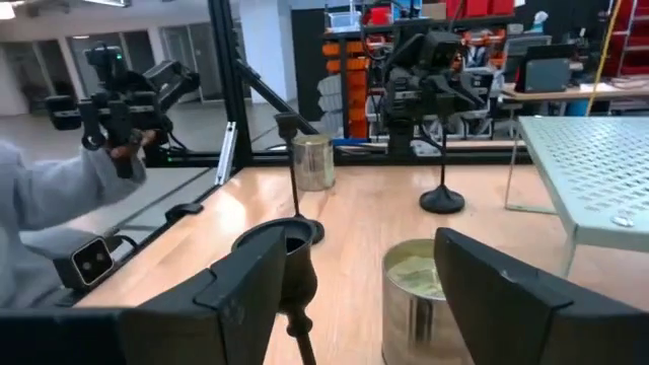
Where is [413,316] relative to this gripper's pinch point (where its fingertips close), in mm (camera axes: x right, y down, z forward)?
(47, 70, 107)

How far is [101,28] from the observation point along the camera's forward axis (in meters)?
3.158

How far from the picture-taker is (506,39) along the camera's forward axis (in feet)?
6.552

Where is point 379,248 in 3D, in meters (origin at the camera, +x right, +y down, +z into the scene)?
(0.067, 0.082, 0.410)

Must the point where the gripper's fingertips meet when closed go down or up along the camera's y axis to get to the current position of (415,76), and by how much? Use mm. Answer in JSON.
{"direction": "up", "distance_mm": 187}

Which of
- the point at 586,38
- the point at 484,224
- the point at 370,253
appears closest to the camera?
the point at 370,253

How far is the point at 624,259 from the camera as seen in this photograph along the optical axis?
374mm

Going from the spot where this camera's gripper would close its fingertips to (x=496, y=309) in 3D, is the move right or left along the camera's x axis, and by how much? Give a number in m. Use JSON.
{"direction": "right", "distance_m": 0.027}

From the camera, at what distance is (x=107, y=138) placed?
1.441 feet

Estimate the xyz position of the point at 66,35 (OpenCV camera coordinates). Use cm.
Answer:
(-251.9, -143.2, 313.2)

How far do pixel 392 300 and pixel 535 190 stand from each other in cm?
44.9

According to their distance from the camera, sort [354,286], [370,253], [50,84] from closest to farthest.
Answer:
[354,286] < [370,253] < [50,84]

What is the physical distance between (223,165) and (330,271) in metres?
0.377

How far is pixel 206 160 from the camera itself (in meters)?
0.709

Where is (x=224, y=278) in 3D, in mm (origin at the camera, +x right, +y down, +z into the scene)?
(-22, 20, 69)

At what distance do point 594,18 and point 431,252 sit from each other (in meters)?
4.785

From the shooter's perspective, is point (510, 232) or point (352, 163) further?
point (352, 163)

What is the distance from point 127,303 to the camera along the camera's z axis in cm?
33.2

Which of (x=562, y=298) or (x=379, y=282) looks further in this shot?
(x=379, y=282)

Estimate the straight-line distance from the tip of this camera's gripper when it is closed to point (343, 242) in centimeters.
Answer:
32.1

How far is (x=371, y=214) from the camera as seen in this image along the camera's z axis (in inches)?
19.36

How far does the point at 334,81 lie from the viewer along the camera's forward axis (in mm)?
2622

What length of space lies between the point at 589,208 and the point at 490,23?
2.218 metres

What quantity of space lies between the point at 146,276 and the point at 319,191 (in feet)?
0.986

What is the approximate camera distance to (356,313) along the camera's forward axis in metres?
0.312

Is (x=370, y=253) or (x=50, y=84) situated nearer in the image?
(x=370, y=253)

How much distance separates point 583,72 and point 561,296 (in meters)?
2.900
